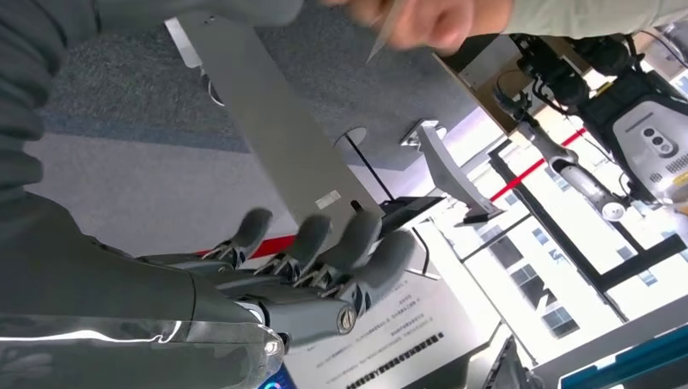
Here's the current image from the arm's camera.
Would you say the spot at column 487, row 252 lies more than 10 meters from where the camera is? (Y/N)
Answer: N.
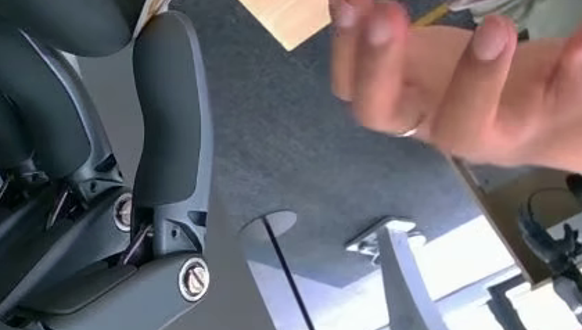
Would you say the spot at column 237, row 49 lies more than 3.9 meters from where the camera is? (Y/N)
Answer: N.
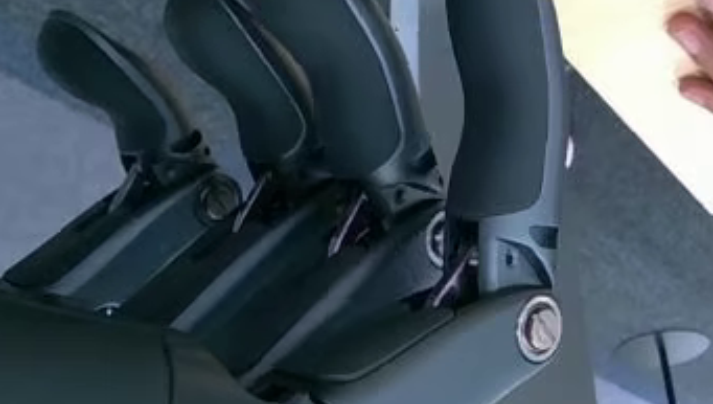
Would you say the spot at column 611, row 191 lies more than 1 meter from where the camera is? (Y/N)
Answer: Y.
